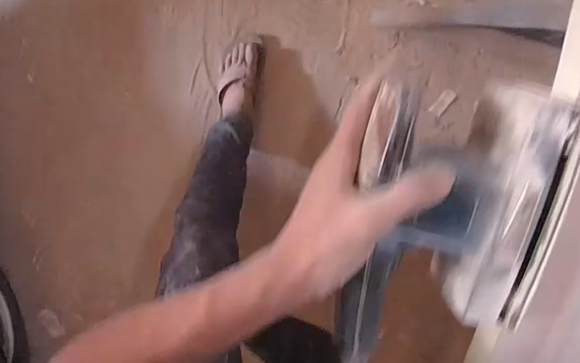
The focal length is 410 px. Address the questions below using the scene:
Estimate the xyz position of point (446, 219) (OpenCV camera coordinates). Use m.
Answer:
(0.102, 0.025, 0.252)

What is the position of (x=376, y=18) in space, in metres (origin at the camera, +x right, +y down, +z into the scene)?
(0.186, -0.389, 0.908)

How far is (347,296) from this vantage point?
29.1cm

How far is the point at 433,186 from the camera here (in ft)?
0.754

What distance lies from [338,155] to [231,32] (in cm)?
75.7

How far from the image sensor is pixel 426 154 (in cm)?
25.0

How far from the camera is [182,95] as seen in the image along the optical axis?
3.177 ft

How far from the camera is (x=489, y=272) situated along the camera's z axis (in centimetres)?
25.6

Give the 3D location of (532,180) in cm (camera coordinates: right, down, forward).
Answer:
(15.6, -0.2, 23.2)

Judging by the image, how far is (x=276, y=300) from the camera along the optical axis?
253 millimetres

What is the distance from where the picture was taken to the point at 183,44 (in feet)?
3.059

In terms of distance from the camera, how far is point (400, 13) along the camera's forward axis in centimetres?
90.8

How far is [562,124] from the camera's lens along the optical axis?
0.218 metres

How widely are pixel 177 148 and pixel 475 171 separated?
877 millimetres
